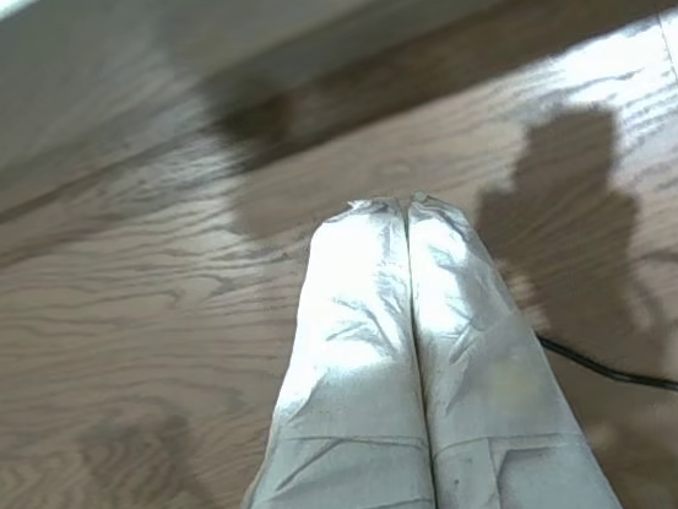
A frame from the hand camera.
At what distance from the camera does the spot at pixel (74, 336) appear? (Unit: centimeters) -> About 90.9 centimeters
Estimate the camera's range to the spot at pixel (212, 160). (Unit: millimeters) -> About 801 millimeters
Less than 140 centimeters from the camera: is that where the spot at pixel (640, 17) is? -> Yes
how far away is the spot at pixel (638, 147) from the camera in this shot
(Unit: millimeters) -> About 673 millimeters
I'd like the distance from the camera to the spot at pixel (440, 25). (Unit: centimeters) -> About 69.8 centimeters
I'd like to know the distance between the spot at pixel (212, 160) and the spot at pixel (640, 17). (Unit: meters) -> About 0.417 meters
